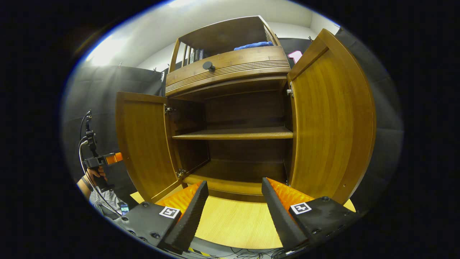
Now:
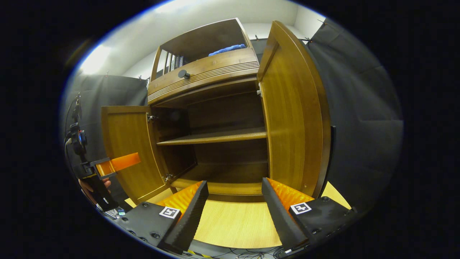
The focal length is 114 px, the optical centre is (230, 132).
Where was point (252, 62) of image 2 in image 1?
[282, 61]
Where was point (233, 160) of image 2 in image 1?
[248, 158]
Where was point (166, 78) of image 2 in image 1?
[186, 70]
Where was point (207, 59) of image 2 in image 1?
[233, 53]
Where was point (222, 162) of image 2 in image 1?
[237, 160]
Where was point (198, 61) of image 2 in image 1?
[222, 55]
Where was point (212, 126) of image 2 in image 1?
[231, 122]
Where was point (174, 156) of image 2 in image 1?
[189, 151]
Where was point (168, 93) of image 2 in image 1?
[189, 85]
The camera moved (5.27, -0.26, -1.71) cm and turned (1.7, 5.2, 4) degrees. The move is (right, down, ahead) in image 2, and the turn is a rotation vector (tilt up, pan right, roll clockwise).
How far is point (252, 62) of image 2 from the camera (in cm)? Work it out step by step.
Same point in image 1: (282, 61)
Lens distortion: too large to triangulate
Depth ~ 33.9 cm
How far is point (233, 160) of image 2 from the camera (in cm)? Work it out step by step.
Same point in image 1: (248, 158)
Lens distortion: small
Corrected for the turn = (248, 158) rotated by (-1.7, -5.2, -4) degrees = (239, 160)
Shift in x = 239 - 233 = 6 px, too small to triangulate
Depth ~ 83.8 cm
